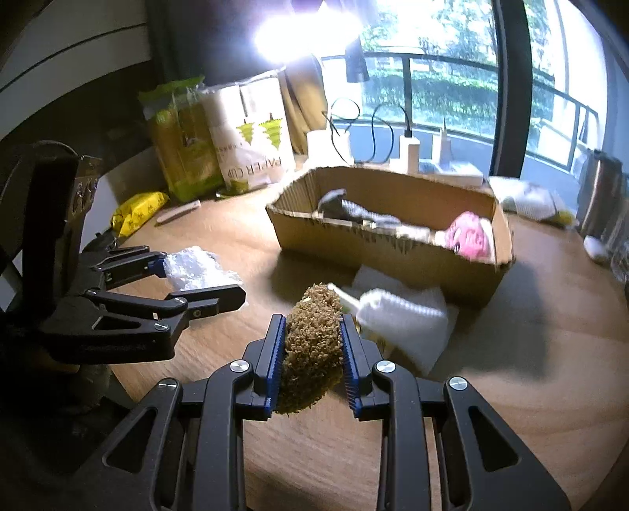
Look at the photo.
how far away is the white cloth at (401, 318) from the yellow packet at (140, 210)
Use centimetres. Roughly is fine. 49
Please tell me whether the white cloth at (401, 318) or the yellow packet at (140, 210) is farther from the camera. yellow packet
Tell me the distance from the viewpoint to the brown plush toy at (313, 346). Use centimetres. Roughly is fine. 11
